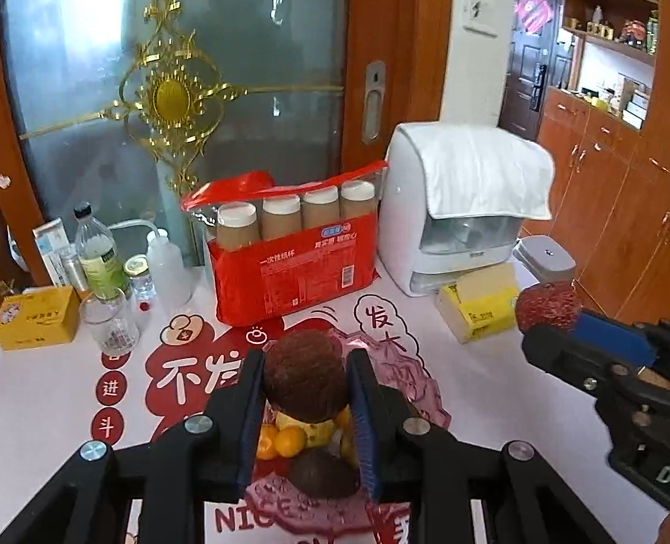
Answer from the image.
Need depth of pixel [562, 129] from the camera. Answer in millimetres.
1659
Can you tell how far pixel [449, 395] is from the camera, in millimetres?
481
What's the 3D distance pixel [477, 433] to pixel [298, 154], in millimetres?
556
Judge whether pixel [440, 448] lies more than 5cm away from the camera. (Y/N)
Y
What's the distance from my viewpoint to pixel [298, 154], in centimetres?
62.2
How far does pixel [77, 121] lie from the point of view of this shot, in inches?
17.2
